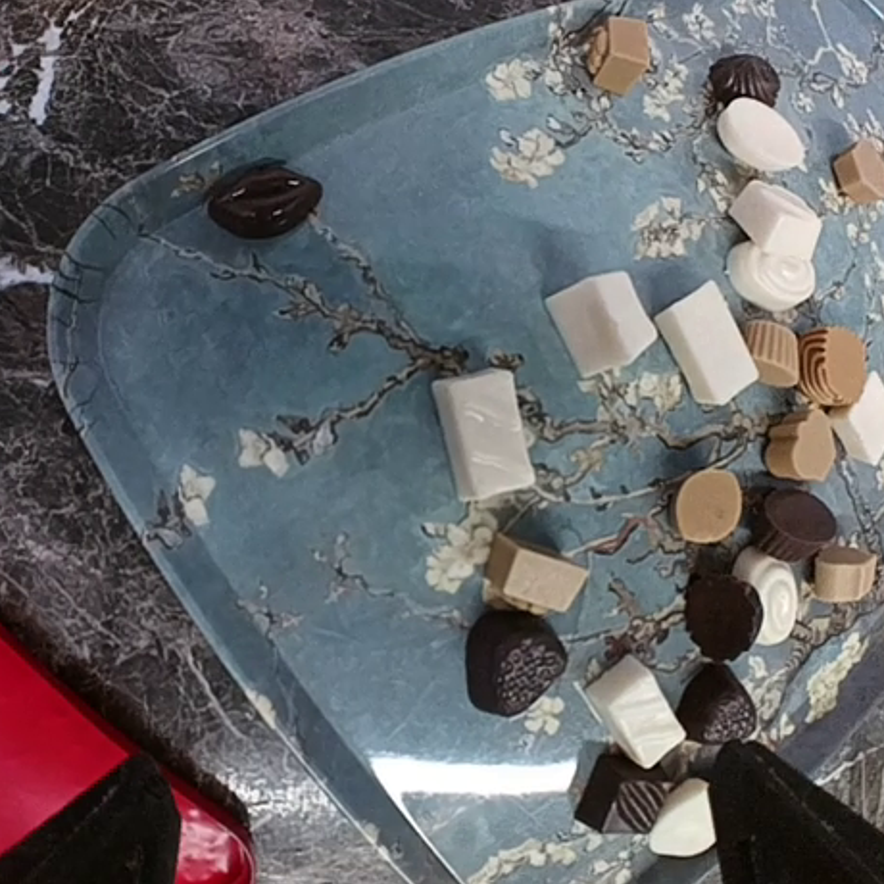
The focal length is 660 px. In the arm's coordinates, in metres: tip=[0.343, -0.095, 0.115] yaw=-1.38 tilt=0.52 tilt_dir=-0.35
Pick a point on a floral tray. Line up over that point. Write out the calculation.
Floral tray: at (245, 383)
Spot straight below the gripper: (349, 639)
Gap right in the picture ≈ -0.029 m
Gap up in the picture ≈ 0.074 m
Picture right, in the arm's axes = (cos(yaw), sin(yaw)) = (cos(-1.38), sin(-1.38)) = (0.190, -0.982)
Picture up, in the arm's axes = (-sin(yaw), cos(yaw)) = (0.982, 0.190)
Move = gap right × picture right + gap up × picture up = -0.029 × (0.190, -0.982) + 0.074 × (0.982, 0.190) = (0.067, 0.043) m
Target = tip + move = (0.343, -0.095) + (0.067, 0.043) = (0.410, -0.052) m
Distance to move = √(0.067² + 0.043²) = 0.080 m
Lined up already (within 0.02 m)? 0.080 ≥ 0.02, so no
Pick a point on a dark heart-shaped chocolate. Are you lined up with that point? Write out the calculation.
Dark heart-shaped chocolate: at (740, 75)
Spot straight below the gripper: (349, 639)
Gap right in the picture ≈ 0.147 m
Gap up in the picture ≈ 0.197 m
Picture right, in the arm's axes = (cos(yaw), sin(yaw)) = (cos(-1.38), sin(-1.38)) = (0.190, -0.982)
Picture up, in the arm's axes = (-sin(yaw), cos(yaw)) = (0.982, 0.190)
Move = gap right × picture right + gap up × picture up = 0.147 × (0.190, -0.982) + 0.197 × (0.982, 0.190) = (0.221, -0.107) m
Target = tip + move = (0.343, -0.095) + (0.221, -0.107) = (0.564, -0.202) m
Distance to move = √(0.221² + (-0.107)²) = 0.246 m
Lined up (within 0.02 m)? 0.246 ≥ 0.02, so no
